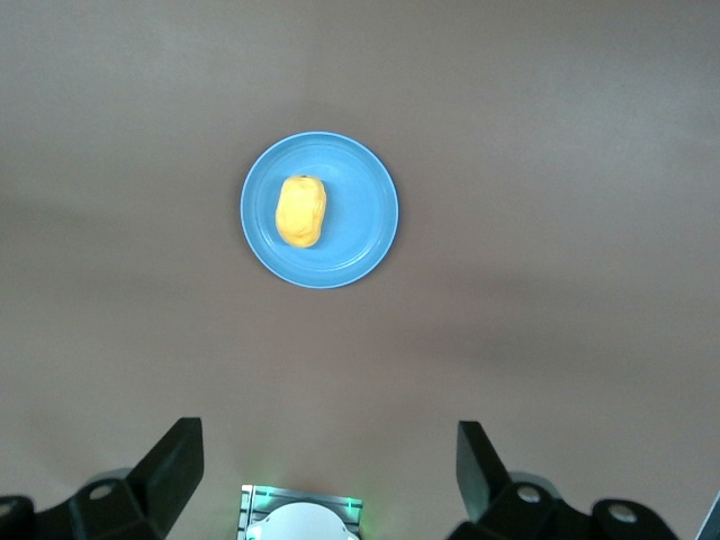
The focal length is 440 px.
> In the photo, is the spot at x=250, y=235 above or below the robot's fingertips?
Above.
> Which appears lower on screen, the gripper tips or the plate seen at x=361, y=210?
The gripper tips.
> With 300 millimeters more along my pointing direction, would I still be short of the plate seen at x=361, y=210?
Yes.
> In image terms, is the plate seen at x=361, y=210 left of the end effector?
No.
